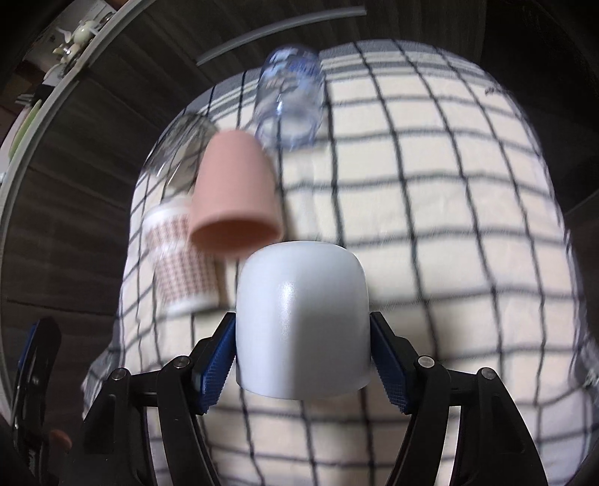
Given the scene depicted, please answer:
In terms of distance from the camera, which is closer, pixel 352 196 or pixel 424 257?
pixel 424 257

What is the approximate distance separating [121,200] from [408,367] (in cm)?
98.7

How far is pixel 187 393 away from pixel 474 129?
0.29 meters

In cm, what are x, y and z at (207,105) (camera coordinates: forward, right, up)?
(29.7, -15.7, 25.0)

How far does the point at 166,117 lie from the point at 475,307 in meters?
1.18

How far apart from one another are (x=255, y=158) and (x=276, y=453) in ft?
0.87

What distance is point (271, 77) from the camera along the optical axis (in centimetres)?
16.4

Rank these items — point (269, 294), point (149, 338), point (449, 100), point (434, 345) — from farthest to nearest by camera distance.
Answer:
1. point (149, 338)
2. point (449, 100)
3. point (434, 345)
4. point (269, 294)

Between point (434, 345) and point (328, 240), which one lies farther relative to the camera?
point (328, 240)

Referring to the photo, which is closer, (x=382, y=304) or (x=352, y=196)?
(x=382, y=304)

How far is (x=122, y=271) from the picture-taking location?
67.2 centimetres

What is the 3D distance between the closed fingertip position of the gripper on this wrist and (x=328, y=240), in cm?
8.0

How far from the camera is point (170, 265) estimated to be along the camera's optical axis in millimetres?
166

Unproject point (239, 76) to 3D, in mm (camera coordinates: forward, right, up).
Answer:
(293, -108, 308)

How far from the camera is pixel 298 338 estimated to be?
0.08 meters

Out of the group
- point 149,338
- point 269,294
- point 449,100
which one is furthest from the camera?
point 149,338

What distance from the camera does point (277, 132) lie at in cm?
19.4

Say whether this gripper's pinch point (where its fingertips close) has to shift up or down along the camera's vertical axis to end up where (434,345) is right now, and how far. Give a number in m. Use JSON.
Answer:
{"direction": "down", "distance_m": 0.030}

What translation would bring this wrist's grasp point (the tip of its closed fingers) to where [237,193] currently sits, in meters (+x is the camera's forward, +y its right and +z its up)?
(0.018, -0.045, 0.080)

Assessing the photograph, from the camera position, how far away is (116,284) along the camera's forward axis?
2.095 feet

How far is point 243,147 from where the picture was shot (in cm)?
17.2

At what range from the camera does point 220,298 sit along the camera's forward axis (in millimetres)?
208

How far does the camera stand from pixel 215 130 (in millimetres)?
241

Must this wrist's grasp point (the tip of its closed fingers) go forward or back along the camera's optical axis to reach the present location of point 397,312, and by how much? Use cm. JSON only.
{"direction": "forward", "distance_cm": 3.0}

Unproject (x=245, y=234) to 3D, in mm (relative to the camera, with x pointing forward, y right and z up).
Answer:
(196, -50, 20)

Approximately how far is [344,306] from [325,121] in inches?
8.15

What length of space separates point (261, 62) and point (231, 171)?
2.455 feet
